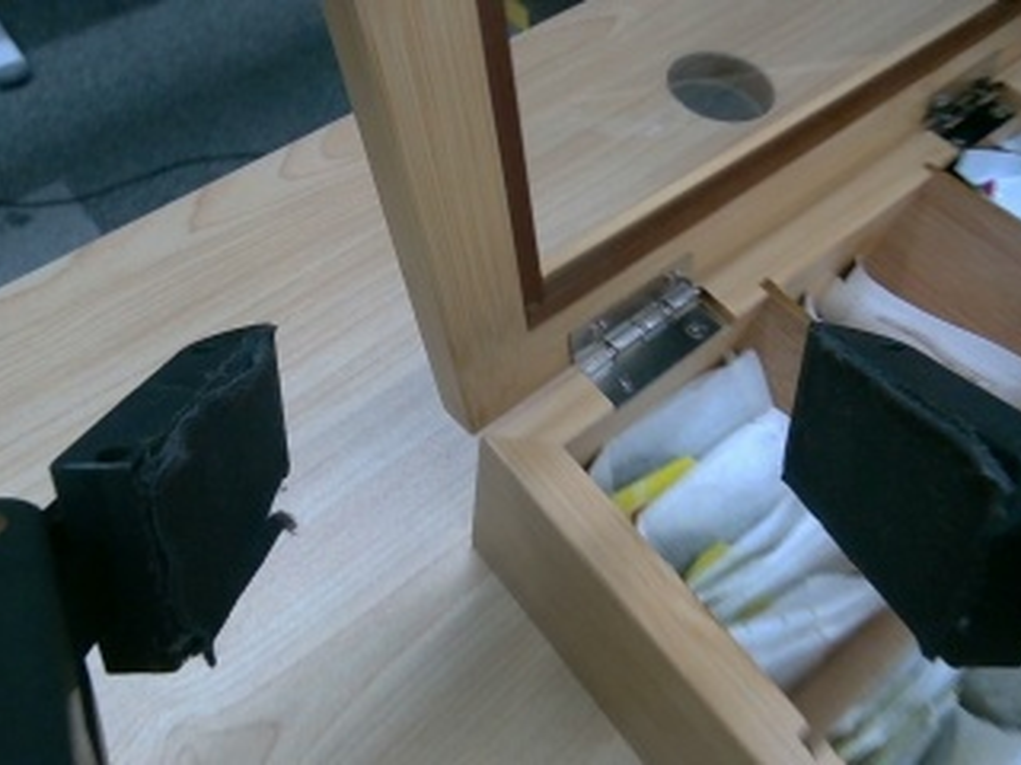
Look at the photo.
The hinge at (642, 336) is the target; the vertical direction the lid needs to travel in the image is down.
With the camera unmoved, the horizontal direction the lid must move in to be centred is left.
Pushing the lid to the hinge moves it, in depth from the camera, closer
